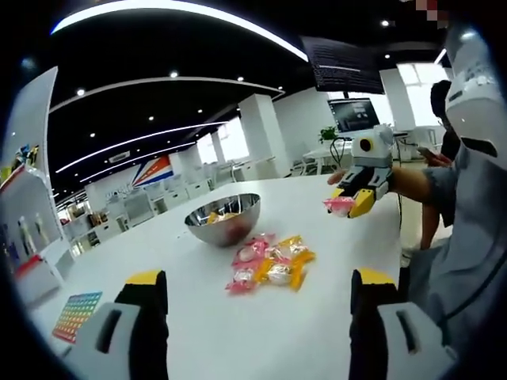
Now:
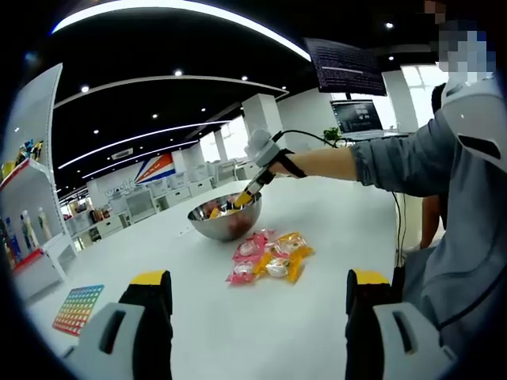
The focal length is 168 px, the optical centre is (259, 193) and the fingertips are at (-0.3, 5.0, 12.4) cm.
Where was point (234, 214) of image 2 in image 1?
[232, 219]
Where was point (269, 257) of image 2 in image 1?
[270, 263]
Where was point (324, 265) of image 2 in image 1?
[327, 270]
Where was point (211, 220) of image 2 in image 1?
[208, 225]
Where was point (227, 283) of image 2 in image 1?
[227, 290]
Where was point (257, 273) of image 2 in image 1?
[257, 280]
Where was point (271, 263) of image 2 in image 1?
[272, 269]
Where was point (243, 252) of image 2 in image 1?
[242, 258]
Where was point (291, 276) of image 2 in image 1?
[294, 283]
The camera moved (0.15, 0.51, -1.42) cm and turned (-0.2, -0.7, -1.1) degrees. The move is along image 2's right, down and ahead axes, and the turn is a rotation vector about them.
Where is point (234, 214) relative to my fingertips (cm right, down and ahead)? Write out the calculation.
Same point in image 1: (232, 219)
Lens distortion: small
Corrected for the turn = (232, 219) rotated by (0.2, 0.7, 1.1) degrees = (234, 218)
Shift in y = 218 − 214 = 4 px, too small to triangulate
Depth ≈ 34.2 cm
Right of the camera ≈ -5.1 cm
Down from the camera ≈ 4.5 cm
From the fingertips = (right, down, depth) − fingertips = (-5.1, 4.5, 34.2) − (-0.3, 5.0, 12.4) = (-4.8, -0.5, 21.8) cm
If I closed now, would that point be between the fingertips? no
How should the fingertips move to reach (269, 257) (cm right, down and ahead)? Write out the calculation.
Same point in image 1: (270, 263)
Lens distortion: small
Corrected for the turn = (270, 263) rotated by (0.2, 0.7, 1.1) degrees = (271, 263)
Shift in y = 263 − 257 = 6 px, too small to triangulate
Depth ≈ 28.1 cm
Right of the camera ≈ 1.8 cm
Down from the camera ≈ 11.4 cm
From the fingertips = (right, down, depth) − fingertips = (1.8, 11.4, 28.1) − (-0.3, 5.0, 12.4) = (2.1, 6.4, 15.7) cm
If I closed now, would that point be between the fingertips? no
